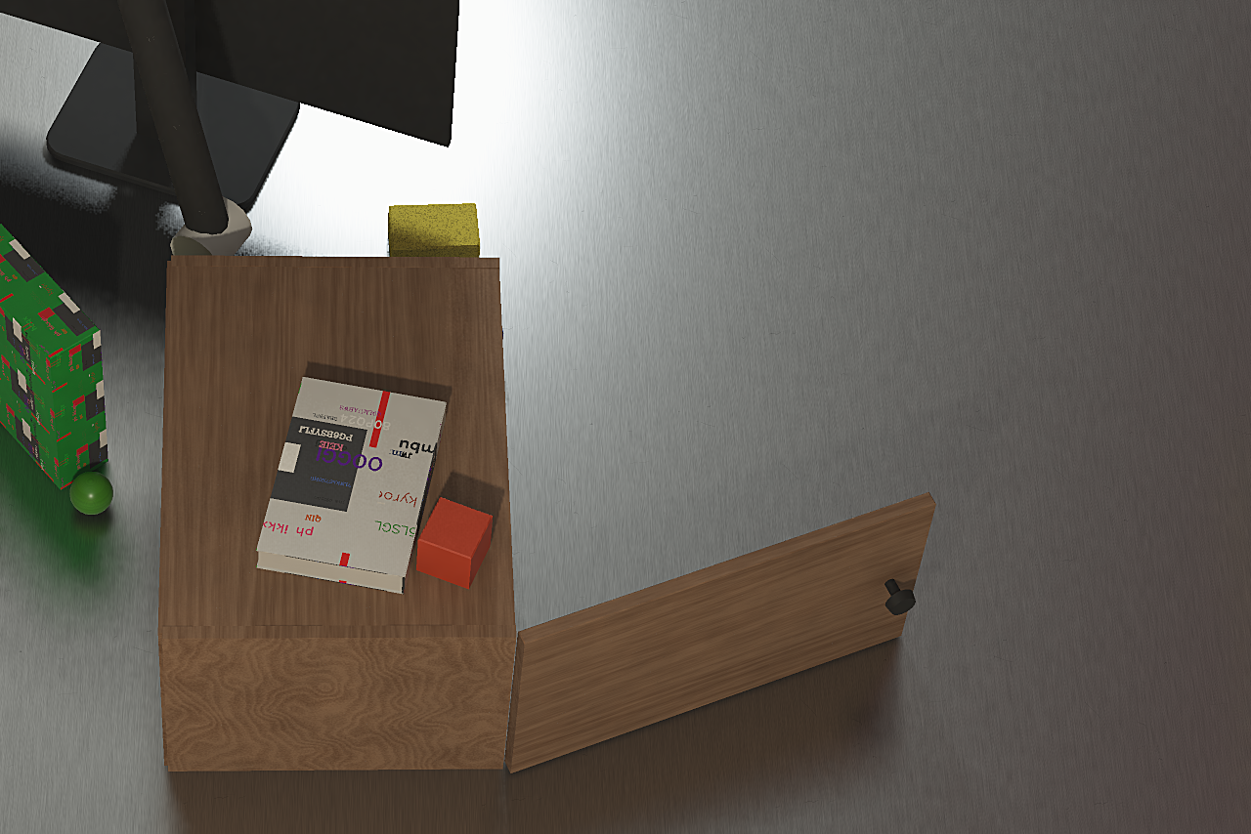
> camera to point column 193, row 319 distance pls
(in m)
About 3.17 m
> Measure the straight-line distance from the book at column 352, row 485 to the ball at column 91, row 492. (in m)
About 0.34 m
> How far does the monitor at column 253, row 79 lie from the point of view of this shot? (in m)
About 3.48 m
> Is point column 523, row 278 nearer the camera than the book at column 352, row 485, or is it the reverse?
The book at column 352, row 485
> What is the distance between the camera and the sponge at column 433, row 230? (in m)
About 3.48 m
